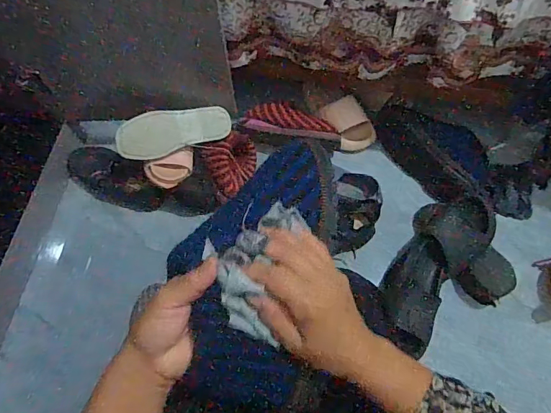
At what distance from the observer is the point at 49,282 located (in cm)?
89.0

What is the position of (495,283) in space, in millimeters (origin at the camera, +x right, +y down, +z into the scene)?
(456, 159, 835)

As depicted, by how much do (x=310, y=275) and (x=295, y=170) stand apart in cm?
57.6

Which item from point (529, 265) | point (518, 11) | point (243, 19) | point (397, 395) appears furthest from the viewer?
point (529, 265)

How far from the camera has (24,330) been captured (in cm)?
85.4

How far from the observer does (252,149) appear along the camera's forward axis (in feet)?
2.895

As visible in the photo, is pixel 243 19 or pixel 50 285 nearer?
pixel 243 19

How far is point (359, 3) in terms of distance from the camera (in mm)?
677

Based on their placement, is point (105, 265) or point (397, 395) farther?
point (105, 265)

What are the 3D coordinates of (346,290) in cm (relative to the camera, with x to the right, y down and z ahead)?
(6.0, 7.1, 34.7)

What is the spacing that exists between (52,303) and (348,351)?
767 mm

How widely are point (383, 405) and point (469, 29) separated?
1.981 feet

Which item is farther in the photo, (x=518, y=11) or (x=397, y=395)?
(x=518, y=11)

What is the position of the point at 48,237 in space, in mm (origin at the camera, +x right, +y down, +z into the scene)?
(-487, 68, 906)

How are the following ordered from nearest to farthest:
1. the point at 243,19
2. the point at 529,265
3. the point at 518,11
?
1. the point at 518,11
2. the point at 243,19
3. the point at 529,265

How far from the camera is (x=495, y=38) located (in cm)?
67.5

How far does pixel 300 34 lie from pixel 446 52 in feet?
0.854

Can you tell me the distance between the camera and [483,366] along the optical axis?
813mm

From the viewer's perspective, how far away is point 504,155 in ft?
2.938

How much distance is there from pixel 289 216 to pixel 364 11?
483mm

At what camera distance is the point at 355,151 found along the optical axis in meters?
0.960

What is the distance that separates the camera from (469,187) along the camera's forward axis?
2.939ft

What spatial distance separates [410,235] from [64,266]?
75.5cm
